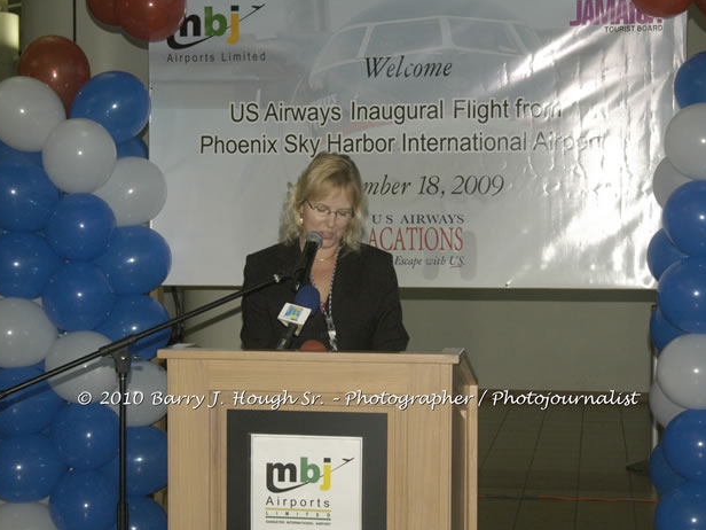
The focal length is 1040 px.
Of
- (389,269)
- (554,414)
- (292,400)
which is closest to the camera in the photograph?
(292,400)

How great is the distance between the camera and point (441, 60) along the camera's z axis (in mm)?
4445

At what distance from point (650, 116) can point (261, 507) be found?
8.84 ft

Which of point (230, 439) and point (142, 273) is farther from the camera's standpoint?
point (142, 273)

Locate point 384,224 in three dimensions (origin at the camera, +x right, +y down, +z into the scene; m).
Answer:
(0.14, -0.18, 4.55)

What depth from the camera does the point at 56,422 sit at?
13.2 ft

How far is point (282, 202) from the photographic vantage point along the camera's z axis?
15.0 ft

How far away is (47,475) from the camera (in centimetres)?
399

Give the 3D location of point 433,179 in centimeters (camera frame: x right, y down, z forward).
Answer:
(35, -37, 448)

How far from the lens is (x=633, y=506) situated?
5503 millimetres

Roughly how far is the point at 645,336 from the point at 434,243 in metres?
4.80

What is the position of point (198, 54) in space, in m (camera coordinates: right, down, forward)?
(-0.69, -0.94, 4.65)

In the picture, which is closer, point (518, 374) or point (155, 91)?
point (155, 91)

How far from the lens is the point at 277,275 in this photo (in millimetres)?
2613

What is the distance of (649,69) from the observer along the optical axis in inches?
171

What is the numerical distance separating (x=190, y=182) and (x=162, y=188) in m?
0.42

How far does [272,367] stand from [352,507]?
37 cm

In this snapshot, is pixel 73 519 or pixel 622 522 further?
pixel 622 522

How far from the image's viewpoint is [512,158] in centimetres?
440

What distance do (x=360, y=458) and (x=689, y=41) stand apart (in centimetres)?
651

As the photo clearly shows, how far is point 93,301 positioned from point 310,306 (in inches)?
62.1

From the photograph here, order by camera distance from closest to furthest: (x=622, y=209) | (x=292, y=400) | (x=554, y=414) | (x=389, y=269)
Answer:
(x=292, y=400) < (x=389, y=269) < (x=622, y=209) < (x=554, y=414)

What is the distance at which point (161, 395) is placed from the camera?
4.06 metres
